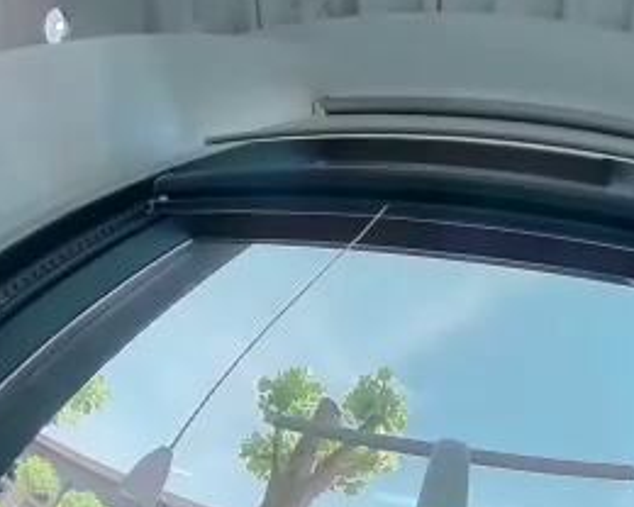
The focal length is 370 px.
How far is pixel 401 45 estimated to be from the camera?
1132 millimetres

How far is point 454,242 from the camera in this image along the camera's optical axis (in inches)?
16.94

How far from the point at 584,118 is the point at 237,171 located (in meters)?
0.94

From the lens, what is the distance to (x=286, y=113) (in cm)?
107.7

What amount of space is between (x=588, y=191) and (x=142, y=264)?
25.24 inches

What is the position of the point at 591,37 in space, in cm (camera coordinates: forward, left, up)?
(87.6, -71.8, 69.1)

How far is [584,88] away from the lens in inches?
35.83

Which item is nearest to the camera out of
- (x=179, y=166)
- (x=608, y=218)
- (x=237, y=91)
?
(x=608, y=218)

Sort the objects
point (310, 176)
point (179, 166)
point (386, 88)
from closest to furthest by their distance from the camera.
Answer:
point (310, 176) < point (179, 166) < point (386, 88)

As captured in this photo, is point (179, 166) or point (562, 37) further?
point (562, 37)

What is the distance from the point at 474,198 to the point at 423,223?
71 millimetres

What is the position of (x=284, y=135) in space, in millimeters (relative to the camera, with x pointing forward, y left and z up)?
(716, 63, 214)

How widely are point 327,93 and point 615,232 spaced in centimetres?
107.9

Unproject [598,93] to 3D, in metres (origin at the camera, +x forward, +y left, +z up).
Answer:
(0.892, -0.760, 0.526)

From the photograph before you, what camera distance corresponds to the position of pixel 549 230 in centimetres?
37.6

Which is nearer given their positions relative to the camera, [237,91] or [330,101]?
[237,91]

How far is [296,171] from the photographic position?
21.83 inches

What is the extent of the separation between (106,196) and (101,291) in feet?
0.52

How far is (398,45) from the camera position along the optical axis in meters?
1.14

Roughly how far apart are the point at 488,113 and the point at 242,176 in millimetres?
786

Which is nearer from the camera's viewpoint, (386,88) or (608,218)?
(608,218)

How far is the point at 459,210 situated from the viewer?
16.97 inches

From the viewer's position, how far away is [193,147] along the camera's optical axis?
0.79 metres
